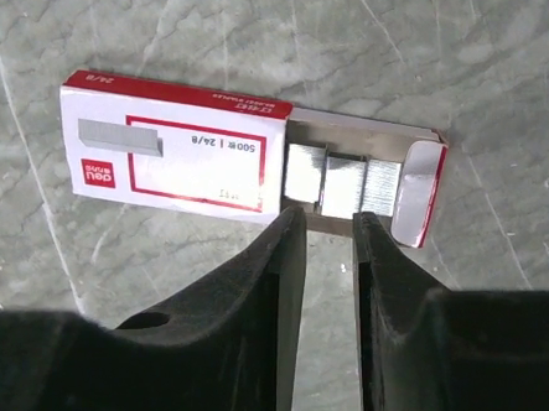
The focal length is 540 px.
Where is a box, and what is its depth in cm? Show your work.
Pixel: (221, 154)
Edge pixels: (63, 129), (436, 189)
Span in the image = √((436 − 63)² + (189 − 129)²) = 378 px
Real span ≈ 11.5 cm
Distance = focal length × real span / span in the image = 540 × 11.5 / 378 = 16.4 cm
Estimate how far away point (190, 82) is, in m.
0.167
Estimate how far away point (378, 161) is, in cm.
16.9
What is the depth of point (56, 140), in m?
0.181
